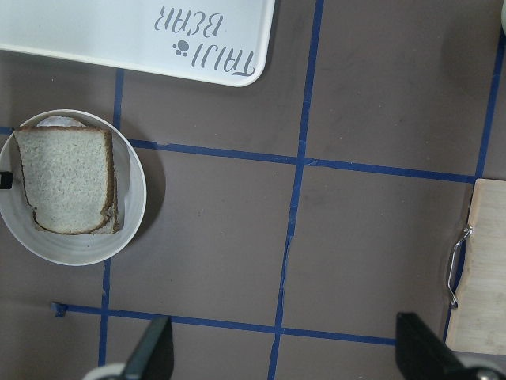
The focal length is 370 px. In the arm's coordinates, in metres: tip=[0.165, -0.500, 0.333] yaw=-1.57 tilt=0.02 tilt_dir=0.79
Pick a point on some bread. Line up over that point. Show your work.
Bread: at (67, 165)
Spot straight below the gripper: (268, 213)
Offset right in the image ≈ -0.247 m
Offset up in the image ≈ 0.069 m
Image right, in the arm's axes = (cos(yaw), sin(yaw)) = (cos(-1.57), sin(-1.57)) = (0.001, -1.000)
Image up, in the arm's axes = (-sin(yaw), cos(yaw)) = (1.000, 0.001)
Move = offset right × image right + offset up × image up = -0.247 × (0.001, -1.000) + 0.069 × (1.000, 0.001) = (0.069, 0.247) m
Goal = tip + move = (0.165, -0.500) + (0.069, 0.247) = (0.234, -0.253) m
Distance to move = √(0.069² + 0.247²) = 0.256 m
Lined up before the move (within 0.02 m)? 0.256 ≥ 0.02, so no
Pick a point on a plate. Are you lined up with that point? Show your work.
Plate: at (87, 248)
Spot straight below the gripper: (268, 213)
Offset right in the image ≈ -0.247 m
Offset up in the image ≈ -0.044 m
Image right, in the arm's axes = (cos(yaw), sin(yaw)) = (cos(-1.57), sin(-1.57)) = (0.001, -1.000)
Image up, in the arm's axes = (-sin(yaw), cos(yaw)) = (1.000, 0.001)
Move = offset right × image right + offset up × image up = -0.247 × (0.001, -1.000) + (-0.044) × (1.000, 0.001) = (-0.044, 0.247) m
Goal = tip + move = (0.165, -0.500) + (-0.044, 0.247) = (0.121, -0.253) m
Distance to move = √((-0.044)² + 0.247²) = 0.251 m
Lined up (within 0.02 m)? 0.251 ≥ 0.02, so no
